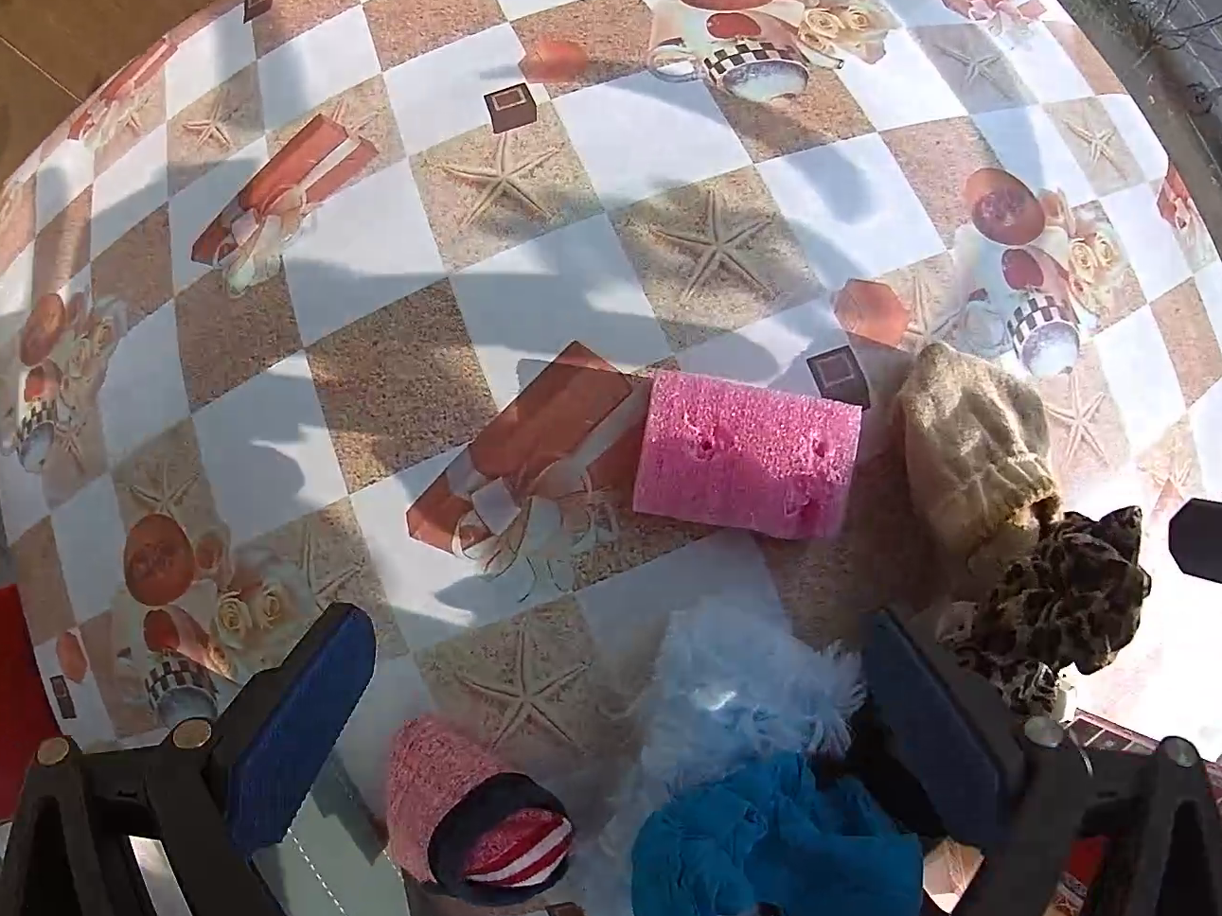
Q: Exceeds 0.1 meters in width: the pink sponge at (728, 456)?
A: nope
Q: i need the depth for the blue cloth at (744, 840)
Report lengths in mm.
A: 131 millimeters or so.
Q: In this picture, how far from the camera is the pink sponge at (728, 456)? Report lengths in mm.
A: Its depth is about 182 millimeters.
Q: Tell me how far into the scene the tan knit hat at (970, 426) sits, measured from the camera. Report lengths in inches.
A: Depth: 6.8 inches.
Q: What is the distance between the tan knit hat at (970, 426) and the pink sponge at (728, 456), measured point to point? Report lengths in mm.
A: About 87 millimeters.
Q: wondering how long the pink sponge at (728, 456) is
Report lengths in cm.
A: close to 6.9 centimeters
